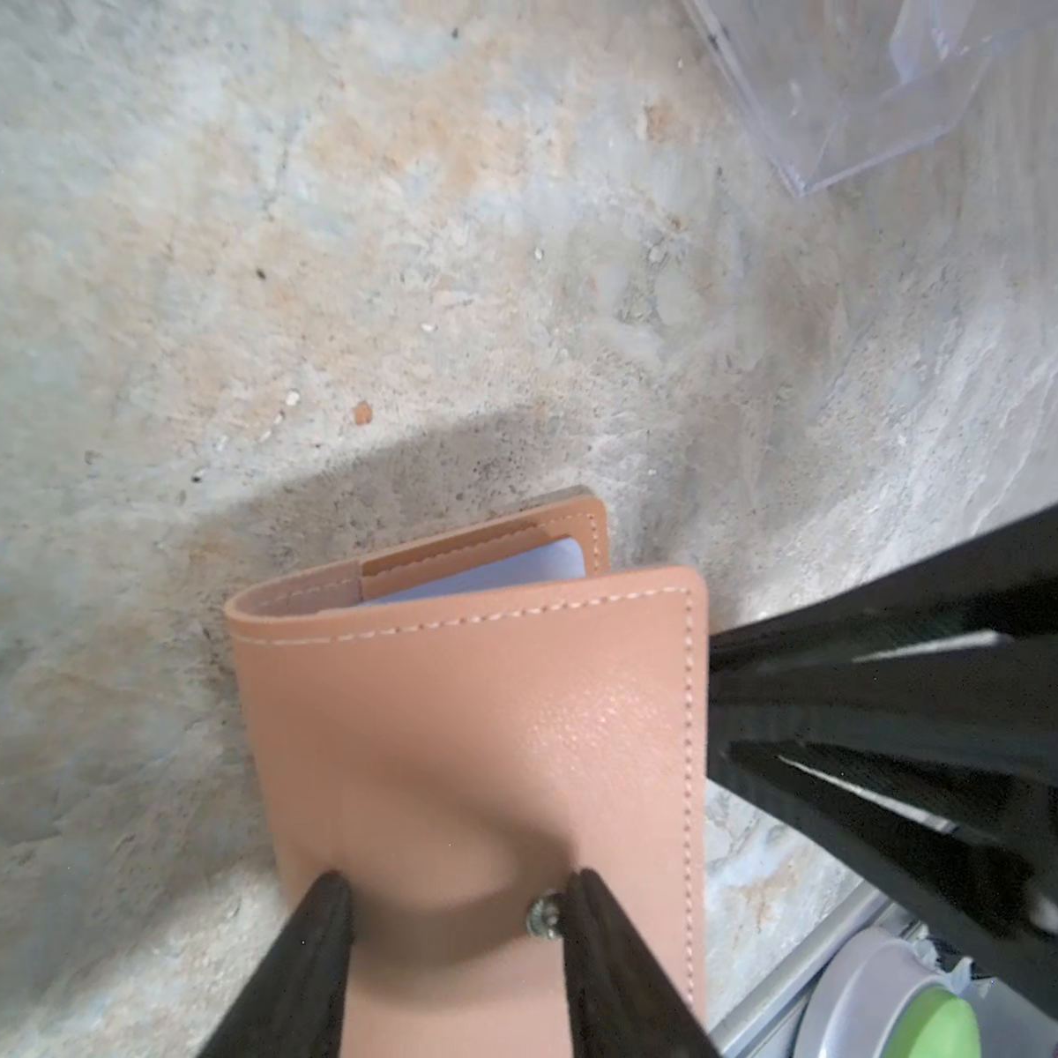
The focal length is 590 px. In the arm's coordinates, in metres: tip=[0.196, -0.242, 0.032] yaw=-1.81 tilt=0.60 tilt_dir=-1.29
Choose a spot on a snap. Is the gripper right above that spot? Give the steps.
Snap: at (542, 915)
Spot straight below the gripper: (450, 905)
Offset right in the image ≈ 0.011 m
Offset up in the image ≈ 0.001 m
Image right, in the arm's axes = (cos(yaw), sin(yaw)) = (cos(-1.81), sin(-1.81)) = (-0.237, -0.972)
Image up, in the arm's axes = (-sin(yaw), cos(yaw)) = (0.972, -0.237)
Move = offset right * image right + offset up * image up = 0.011 * (-0.237, -0.972) + 0.001 * (0.972, -0.237) = (-0.002, -0.011) m
Goal = tip + move = (0.196, -0.242) + (-0.002, -0.011) = (0.194, -0.253) m
Distance to move = sqrt((-0.002)^2 + (-0.011)^2) = 0.011 m
Lined up (within 0.02 m)? 0.011 < 0.02, so yes
